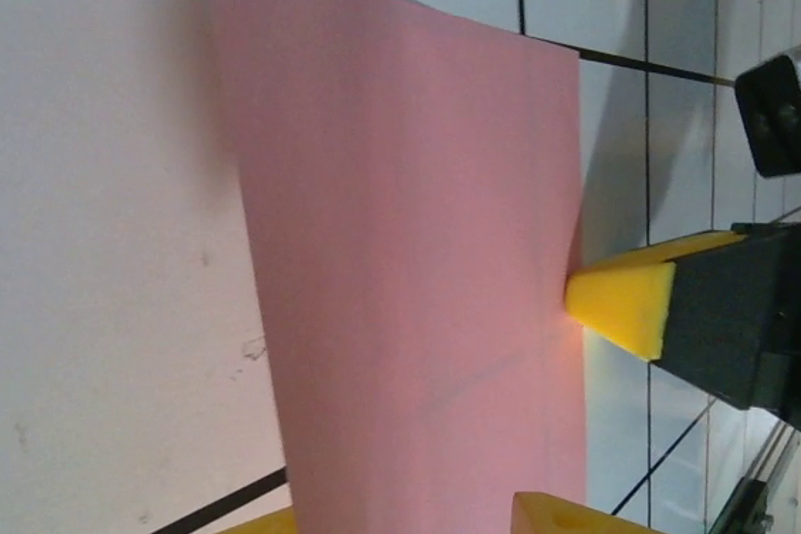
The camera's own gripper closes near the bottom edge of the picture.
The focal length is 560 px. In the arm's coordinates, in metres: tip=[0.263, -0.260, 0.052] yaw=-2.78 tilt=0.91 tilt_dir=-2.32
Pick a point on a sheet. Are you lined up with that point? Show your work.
Sheet: at (416, 283)
Where the gripper would land if it went straight down: (280, 456)
Error right in the picture ≈ 0.043 m
Error up in the picture ≈ 0.036 m
Picture right, in the arm's axes = (cos(yaw), sin(yaw)) = (cos(-2.78), sin(-2.78)) = (-0.935, -0.354)
Picture up, in the arm's axes = (-sin(yaw), cos(yaw)) = (0.354, -0.935)
Move = error right × picture right + error up × picture up = 0.043 × (-0.935, -0.354) + 0.036 × (0.354, -0.935) = (-0.027, -0.049) m
Target = tip + move = (0.263, -0.260) + (-0.027, -0.049) = (0.236, -0.309) m
Distance to move = √((-0.027)² + (-0.049)²) = 0.056 m
Lined up (within 0.02 m)? 0.056 ≥ 0.02, so no
